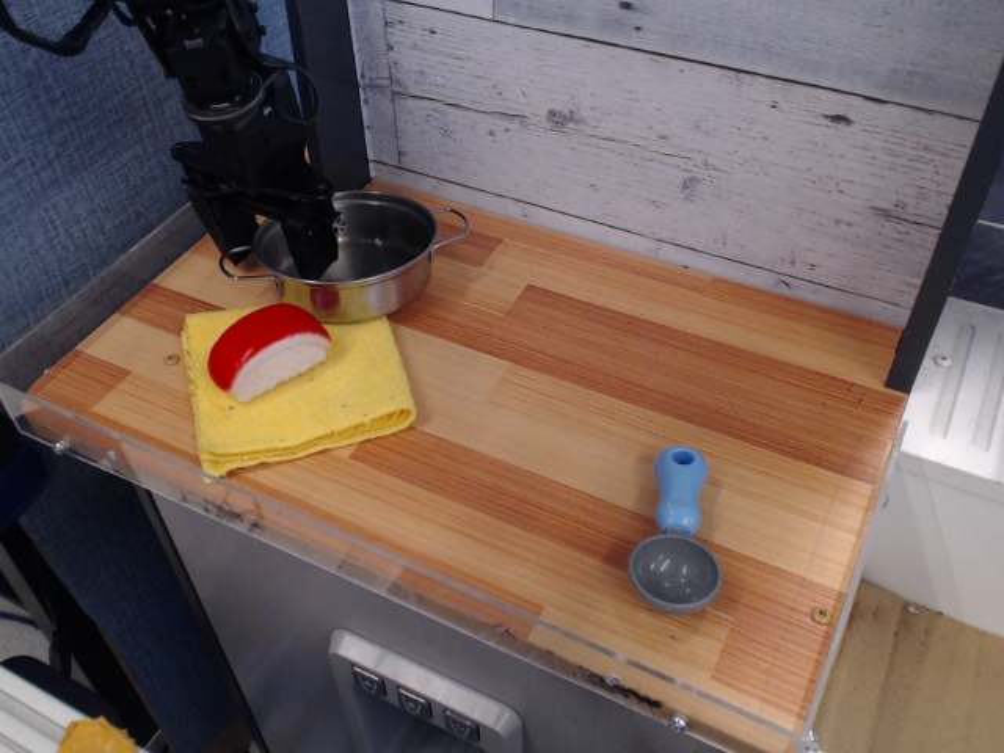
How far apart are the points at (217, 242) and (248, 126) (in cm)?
9.6
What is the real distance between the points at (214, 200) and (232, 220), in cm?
2.4
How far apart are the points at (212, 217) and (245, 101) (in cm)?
8.9
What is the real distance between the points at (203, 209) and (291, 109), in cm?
7.7
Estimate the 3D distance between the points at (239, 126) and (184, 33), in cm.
4.7
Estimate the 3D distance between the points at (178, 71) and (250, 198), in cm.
8.4
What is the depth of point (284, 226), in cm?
48.8
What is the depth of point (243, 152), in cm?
46.5
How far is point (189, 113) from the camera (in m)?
0.448
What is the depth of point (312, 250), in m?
0.497
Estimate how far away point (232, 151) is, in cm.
46.7
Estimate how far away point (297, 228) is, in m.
0.484
